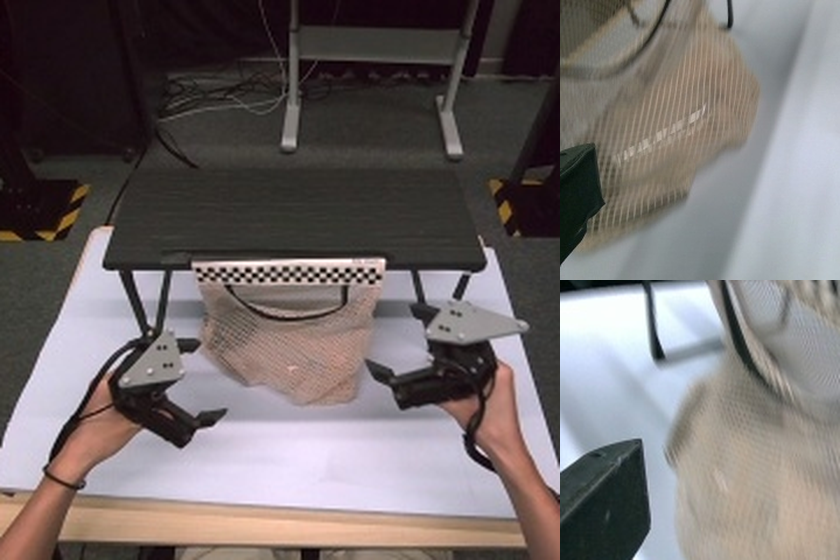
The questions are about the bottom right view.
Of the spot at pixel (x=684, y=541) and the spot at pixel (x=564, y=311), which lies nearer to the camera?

the spot at pixel (x=684, y=541)

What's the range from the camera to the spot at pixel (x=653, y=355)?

46.2 centimetres

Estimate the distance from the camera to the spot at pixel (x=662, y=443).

36.7 centimetres

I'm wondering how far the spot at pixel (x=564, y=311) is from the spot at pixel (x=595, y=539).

50.7 centimetres

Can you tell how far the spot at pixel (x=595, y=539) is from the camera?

7.5 centimetres

